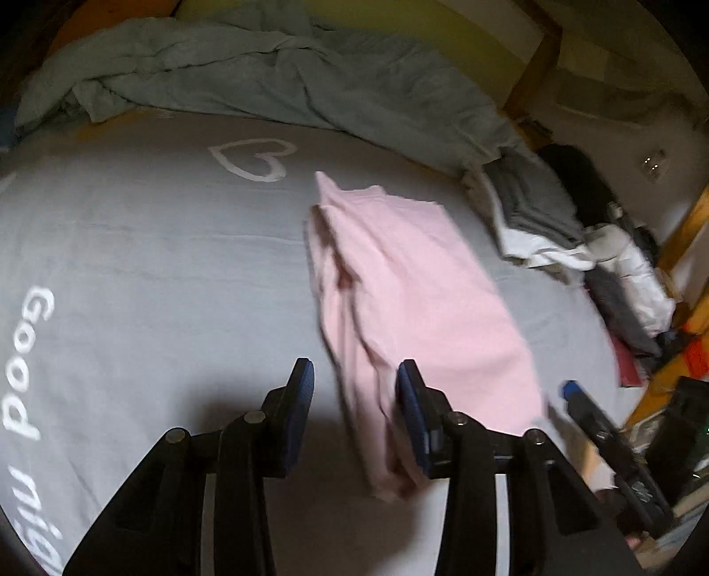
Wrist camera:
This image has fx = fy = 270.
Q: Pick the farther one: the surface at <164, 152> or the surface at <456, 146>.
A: The surface at <456, 146>.
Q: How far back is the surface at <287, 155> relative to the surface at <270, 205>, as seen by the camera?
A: Around 83 millimetres.
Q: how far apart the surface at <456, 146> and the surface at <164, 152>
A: Around 514 millimetres.
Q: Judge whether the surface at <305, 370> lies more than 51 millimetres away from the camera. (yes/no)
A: Yes.
